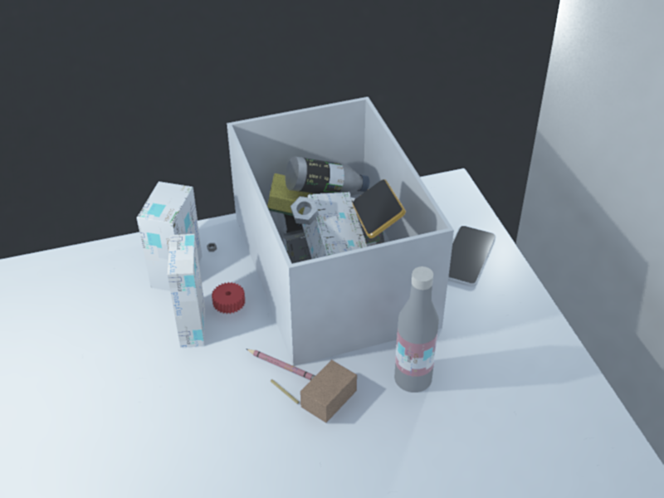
Query: Of the point at (508, 85) and the bottle at (323, 177), which lies nearer to the camera?
Result: The bottle at (323, 177).
Query: Along the viewing direction, how far away is the point at (420, 221)?
Result: 149 cm.
Query: What distance separates the nut at (308, 217) from the camera?
Result: 146 cm.
Query: How far off is the point at (529, 459) from whoever took this picture?
Result: 133 cm.
